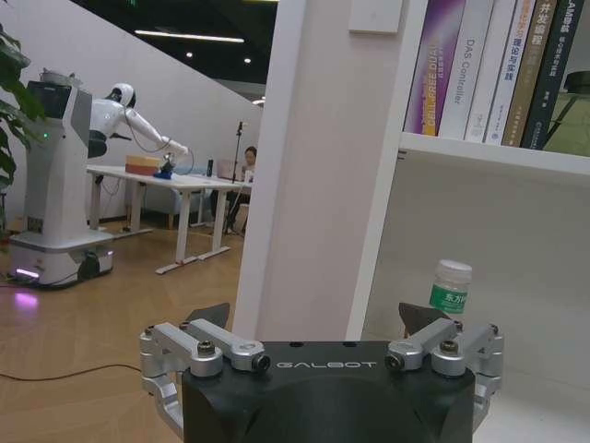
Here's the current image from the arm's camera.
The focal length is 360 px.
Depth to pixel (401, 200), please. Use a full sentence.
Pixel (401, 200) appears at a camera distance of 0.642 m.
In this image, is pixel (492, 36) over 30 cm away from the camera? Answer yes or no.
Yes
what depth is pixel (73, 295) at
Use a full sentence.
Pixel (73, 295) has a depth from the camera of 2.290 m.
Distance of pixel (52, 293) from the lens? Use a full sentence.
Pixel (52, 293) is at a depth of 2.271 m.
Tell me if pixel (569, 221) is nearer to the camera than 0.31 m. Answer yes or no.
No
